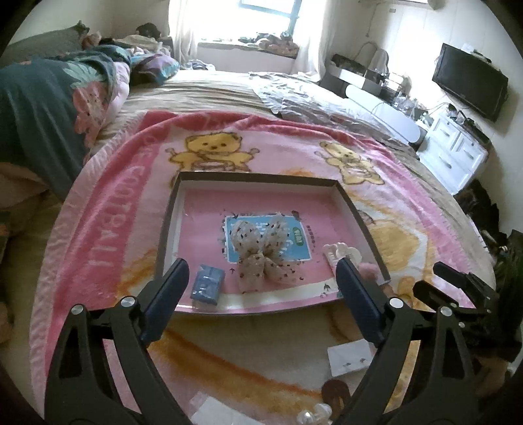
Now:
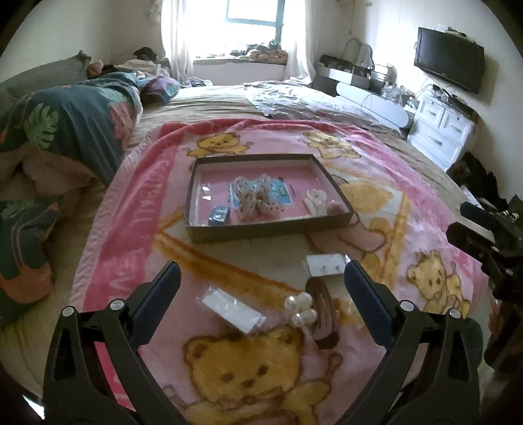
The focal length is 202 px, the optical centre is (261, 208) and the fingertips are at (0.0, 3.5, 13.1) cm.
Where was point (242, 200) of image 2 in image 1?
[243, 257]
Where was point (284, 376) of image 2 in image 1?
out of view
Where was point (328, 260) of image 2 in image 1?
[353, 351]
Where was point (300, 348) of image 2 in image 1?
out of view
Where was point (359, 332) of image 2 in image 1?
out of view
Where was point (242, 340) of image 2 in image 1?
out of view
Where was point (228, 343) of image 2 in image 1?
out of view
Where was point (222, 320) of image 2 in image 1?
out of view
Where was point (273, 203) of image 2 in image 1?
[287, 263]
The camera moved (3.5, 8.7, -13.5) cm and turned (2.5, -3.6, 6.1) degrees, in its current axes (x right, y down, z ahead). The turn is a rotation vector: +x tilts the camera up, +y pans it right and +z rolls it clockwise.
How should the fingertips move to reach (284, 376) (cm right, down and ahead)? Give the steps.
Match in image 1: out of view, so can't triangulate
Estimated depth ≈ 17.5 cm
Right of the camera ≈ 2.8 cm
Down from the camera ≈ 19.9 cm
From the fingertips = (right, down, depth) - fingertips = (2.8, 19.9, 17.5) - (0.0, 3.5, 13.1) = (2.8, 16.4, 4.4) cm
Would closing now pinch that exact spot? no
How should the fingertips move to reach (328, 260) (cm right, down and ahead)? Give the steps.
Match in image 1: (353, 351)
Lens distortion: too large to triangulate
Estimated depth ≈ 30.3 cm
Right of the camera ≈ 10.7 cm
Down from the camera ≈ 8.2 cm
From the fingertips = (right, down, depth) - fingertips = (10.7, 8.2, 30.3) - (0.0, 3.5, 13.1) = (10.7, 4.7, 17.2) cm
Would closing now pinch that exact spot? no
